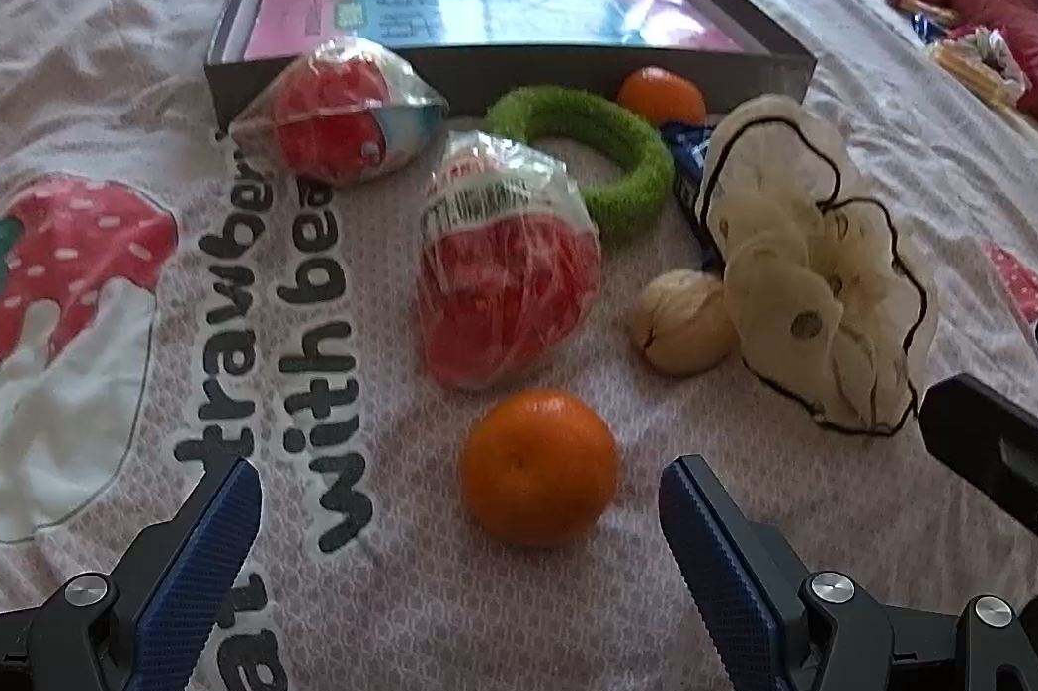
Q: If a robot misplaced the wrapped red toy onto the walnut's location, which direction in the image fixes it, right or left?
A: Left.
Q: Which way should a virtual pan shift the view, left or right, so that the walnut drifts toward the edge?
A: Left.
